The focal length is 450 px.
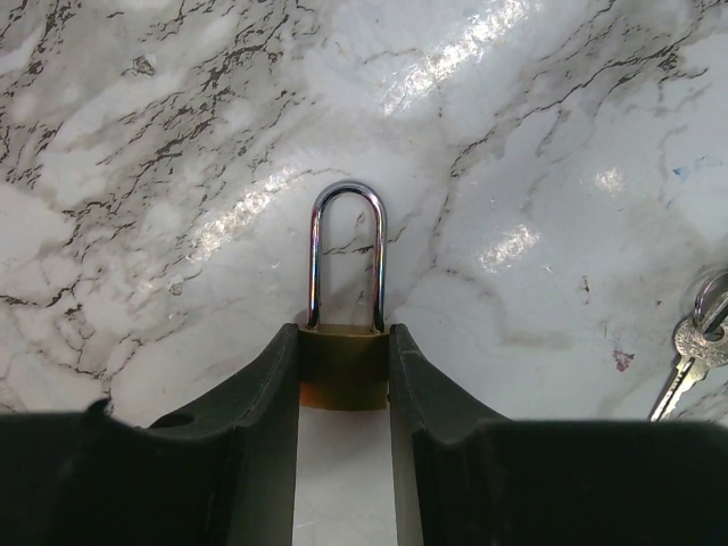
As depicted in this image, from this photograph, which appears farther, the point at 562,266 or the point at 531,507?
the point at 562,266

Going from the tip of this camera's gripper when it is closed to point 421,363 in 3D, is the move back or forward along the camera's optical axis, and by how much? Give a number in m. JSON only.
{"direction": "back", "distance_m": 0.044}

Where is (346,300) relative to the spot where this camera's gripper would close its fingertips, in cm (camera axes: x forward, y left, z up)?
(0.1, 0.1, 1.1)

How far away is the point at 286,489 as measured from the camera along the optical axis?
10.6 cm

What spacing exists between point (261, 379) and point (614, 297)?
12.0 centimetres

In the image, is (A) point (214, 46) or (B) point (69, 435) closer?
(B) point (69, 435)

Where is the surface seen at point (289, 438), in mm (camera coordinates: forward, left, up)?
(110, 19, -40)

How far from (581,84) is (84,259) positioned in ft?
0.555

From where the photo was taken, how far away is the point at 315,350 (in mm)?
139

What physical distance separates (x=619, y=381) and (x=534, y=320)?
0.040 metres

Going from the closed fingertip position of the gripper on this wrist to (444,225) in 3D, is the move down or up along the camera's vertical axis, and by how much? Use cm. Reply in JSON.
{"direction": "up", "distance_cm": 3.6}

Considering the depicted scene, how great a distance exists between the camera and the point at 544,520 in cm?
3.0

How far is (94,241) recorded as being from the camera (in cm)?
14.7

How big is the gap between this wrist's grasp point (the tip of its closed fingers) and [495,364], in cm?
5.3

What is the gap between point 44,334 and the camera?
0.506 feet

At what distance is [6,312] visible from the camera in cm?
15.3

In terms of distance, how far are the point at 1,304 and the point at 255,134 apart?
0.107 meters

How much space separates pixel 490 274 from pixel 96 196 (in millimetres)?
132

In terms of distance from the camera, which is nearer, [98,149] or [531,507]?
[531,507]

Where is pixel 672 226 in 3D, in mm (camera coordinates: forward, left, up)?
(144, -100, 17)

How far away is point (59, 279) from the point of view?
0.491ft

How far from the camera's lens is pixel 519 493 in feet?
0.108

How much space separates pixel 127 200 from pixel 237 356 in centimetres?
6.3

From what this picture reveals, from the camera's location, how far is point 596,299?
15.0 cm

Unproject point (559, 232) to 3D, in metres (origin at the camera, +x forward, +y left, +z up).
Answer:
(0.145, -0.063, 0.015)
